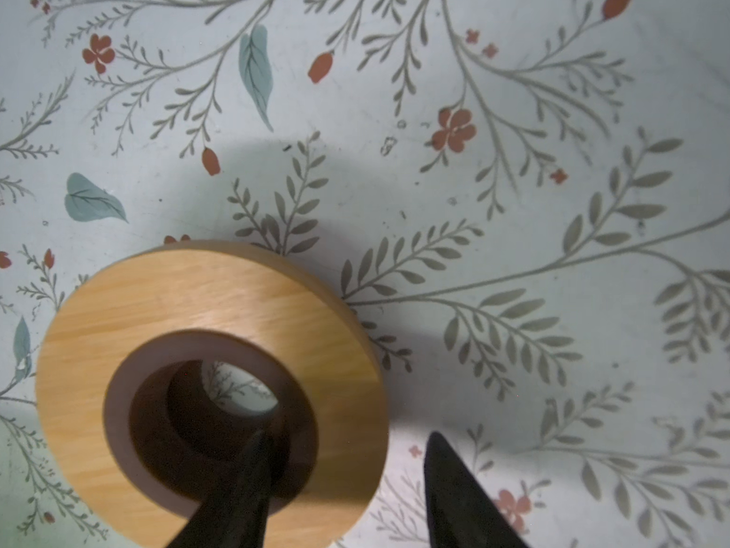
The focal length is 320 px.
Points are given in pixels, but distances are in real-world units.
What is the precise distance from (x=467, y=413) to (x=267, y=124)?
113mm

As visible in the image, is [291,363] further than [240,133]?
No

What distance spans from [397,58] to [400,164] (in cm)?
3.1

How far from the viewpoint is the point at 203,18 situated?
0.359ft

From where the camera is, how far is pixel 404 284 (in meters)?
0.105

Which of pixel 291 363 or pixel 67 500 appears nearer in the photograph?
pixel 291 363

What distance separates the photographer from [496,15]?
0.094 m

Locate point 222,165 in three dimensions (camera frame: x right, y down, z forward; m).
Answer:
(-0.052, -0.037, 0.113)

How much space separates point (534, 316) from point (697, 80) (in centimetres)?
7.0

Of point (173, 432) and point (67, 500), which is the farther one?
point (67, 500)

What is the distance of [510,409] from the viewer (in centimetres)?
10.3

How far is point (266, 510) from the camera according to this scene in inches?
3.40

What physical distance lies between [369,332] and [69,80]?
0.503 ft

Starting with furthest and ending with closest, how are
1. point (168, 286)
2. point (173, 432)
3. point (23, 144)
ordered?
point (23, 144)
point (173, 432)
point (168, 286)

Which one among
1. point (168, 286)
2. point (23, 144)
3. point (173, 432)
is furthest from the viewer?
point (23, 144)

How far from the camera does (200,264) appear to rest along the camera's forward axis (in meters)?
0.076

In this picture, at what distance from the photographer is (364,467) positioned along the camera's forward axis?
0.286ft

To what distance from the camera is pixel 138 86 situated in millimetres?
116

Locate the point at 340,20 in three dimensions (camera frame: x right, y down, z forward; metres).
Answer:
(-0.008, -0.077, 0.101)

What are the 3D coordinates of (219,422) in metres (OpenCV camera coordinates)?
(-0.053, 0.050, 0.112)

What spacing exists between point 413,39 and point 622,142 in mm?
66

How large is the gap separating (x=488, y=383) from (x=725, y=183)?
8.0 centimetres

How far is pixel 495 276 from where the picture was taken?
100 mm
